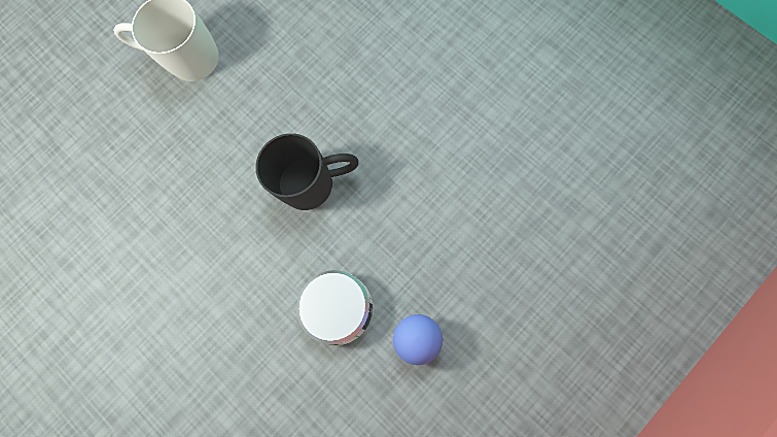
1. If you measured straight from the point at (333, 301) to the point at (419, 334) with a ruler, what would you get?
11.0 cm.
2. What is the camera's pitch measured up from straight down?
15°.
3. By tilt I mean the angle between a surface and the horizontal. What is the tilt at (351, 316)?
0°.
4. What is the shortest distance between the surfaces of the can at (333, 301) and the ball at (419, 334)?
3.5 cm.
